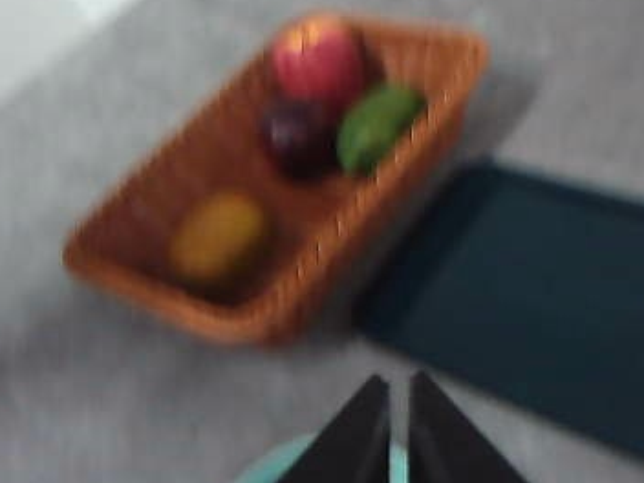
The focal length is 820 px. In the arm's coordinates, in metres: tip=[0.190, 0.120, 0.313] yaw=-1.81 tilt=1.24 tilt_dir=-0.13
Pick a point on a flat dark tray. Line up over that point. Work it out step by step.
Flat dark tray: at (626, 326)
Where the gripper would land: below the picture
Error right in the picture ≈ 0.048 m
Error up in the picture ≈ 0.228 m
Picture right, in the arm's axes = (cos(yaw), sin(yaw)) = (cos(-1.81), sin(-1.81)) = (-0.237, -0.972)
Picture up, in the arm's axes = (-sin(yaw), cos(yaw)) = (0.972, -0.237)
Move = error right * picture right + error up * picture up = 0.048 * (-0.237, -0.972) + 0.228 * (0.972, -0.237) = (0.210, -0.101) m
New position = tip + move = (0.190, 0.120) + (0.210, -0.101) = (0.400, 0.019) m
Length of the move = sqrt(0.210^2 + (-0.101)^2) = 0.233 m
Lined up to begin with (within 0.02 m)? 0.233 >= 0.02, so no
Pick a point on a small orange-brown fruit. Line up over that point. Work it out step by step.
Small orange-brown fruit: at (220, 236)
Where the gripper would land: below the picture
Error right in the picture ≈ -0.183 m
Error up in the picture ≈ 0.304 m
Picture right, in the arm's axes = (cos(yaw), sin(yaw)) = (cos(-1.81), sin(-1.81)) = (-0.237, -0.972)
Picture up, in the arm's axes = (-sin(yaw), cos(yaw)) = (0.972, -0.237)
Move = error right * picture right + error up * picture up = -0.183 * (-0.237, -0.972) + 0.304 * (0.972, -0.237) = (0.339, 0.106) m
New position = tip + move = (0.190, 0.120) + (0.339, 0.106) = (0.529, 0.226) m
Length of the move = sqrt(0.339^2 + 0.106^2) = 0.355 m
Lined up to begin with (within 0.02 m)? 0.355 >= 0.02, so no
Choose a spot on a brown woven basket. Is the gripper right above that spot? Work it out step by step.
Brown woven basket: at (282, 291)
Where the gripper would land: below the picture
Error right in the picture ≈ -0.135 m
Error up in the picture ≈ 0.247 m
Picture right, in the arm's axes = (cos(yaw), sin(yaw)) = (cos(-1.81), sin(-1.81)) = (-0.237, -0.972)
Picture up, in the arm's axes = (-sin(yaw), cos(yaw)) = (0.972, -0.237)
Move = error right * picture right + error up * picture up = -0.135 * (-0.237, -0.972) + 0.247 * (0.972, -0.237) = (0.272, 0.073) m
New position = tip + move = (0.190, 0.120) + (0.272, 0.073) = (0.462, 0.193) m
Length of the move = sqrt(0.272^2 + 0.073^2) = 0.282 m
Lined up (within 0.02 m)? 0.282 >= 0.02, so no
